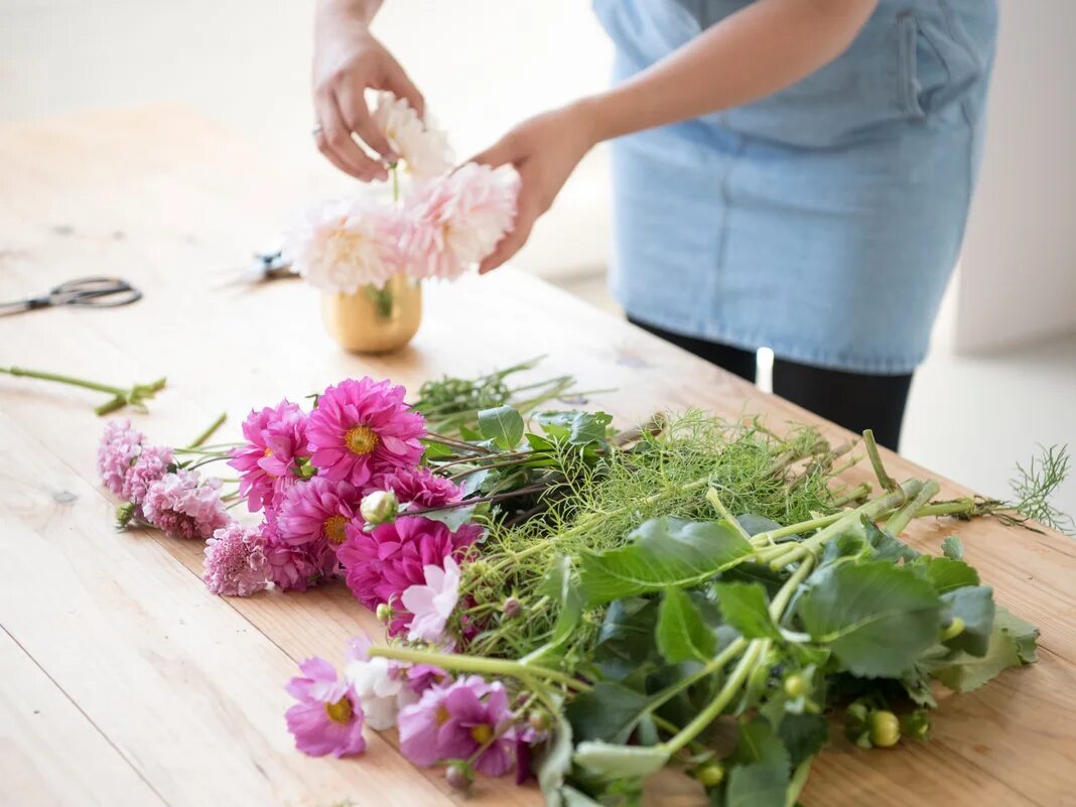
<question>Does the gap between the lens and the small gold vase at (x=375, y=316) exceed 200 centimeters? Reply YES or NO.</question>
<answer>NO.</answer>
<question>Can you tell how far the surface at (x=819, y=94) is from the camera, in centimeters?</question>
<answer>174.6 centimeters.</answer>
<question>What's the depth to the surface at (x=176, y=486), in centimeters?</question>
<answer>135.4 centimeters.</answer>
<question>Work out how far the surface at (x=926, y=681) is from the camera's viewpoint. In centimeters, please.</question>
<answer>117.8 centimeters.</answer>
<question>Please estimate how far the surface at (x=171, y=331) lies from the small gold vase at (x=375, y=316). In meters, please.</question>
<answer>0.195 meters.</answer>
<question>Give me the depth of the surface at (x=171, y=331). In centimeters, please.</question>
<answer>171.1 centimeters.</answer>
